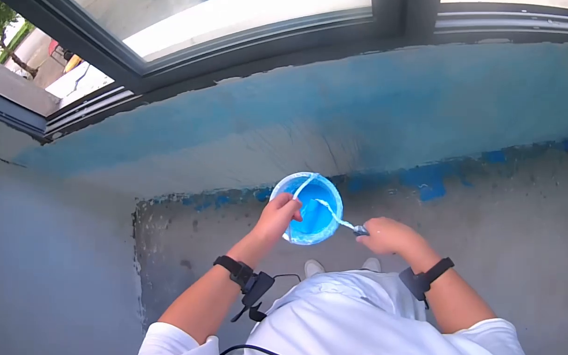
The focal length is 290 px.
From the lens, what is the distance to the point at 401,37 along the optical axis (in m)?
0.47

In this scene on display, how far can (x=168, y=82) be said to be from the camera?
601mm

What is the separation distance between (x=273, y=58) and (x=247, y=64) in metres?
0.06

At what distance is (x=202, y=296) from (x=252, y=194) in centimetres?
125.2

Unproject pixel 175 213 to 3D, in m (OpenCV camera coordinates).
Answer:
(-0.702, 0.239, 1.760)

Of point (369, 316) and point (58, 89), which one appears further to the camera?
point (58, 89)

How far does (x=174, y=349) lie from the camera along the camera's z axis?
1.040ft

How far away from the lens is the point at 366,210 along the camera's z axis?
4.758ft

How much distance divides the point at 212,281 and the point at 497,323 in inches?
17.64

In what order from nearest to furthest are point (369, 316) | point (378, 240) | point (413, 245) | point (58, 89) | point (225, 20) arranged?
1. point (369, 316)
2. point (413, 245)
3. point (378, 240)
4. point (225, 20)
5. point (58, 89)

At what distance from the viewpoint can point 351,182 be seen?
1513mm

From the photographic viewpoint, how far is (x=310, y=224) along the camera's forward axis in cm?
75.5

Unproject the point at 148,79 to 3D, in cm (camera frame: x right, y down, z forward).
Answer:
(-31.9, -22.1, 58.9)

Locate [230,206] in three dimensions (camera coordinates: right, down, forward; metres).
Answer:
(-0.322, 0.171, 1.694)

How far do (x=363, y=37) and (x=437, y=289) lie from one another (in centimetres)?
47.7

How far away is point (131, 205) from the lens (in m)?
1.74

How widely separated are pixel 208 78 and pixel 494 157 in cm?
149.7

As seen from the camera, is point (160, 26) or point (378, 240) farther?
point (160, 26)

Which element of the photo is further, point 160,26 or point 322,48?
point 160,26

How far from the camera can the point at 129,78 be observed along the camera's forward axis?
0.58 m

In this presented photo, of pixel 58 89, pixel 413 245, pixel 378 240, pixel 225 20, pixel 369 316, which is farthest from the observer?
pixel 58 89

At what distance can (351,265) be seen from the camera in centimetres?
141.0

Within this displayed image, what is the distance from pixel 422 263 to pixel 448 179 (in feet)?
3.67
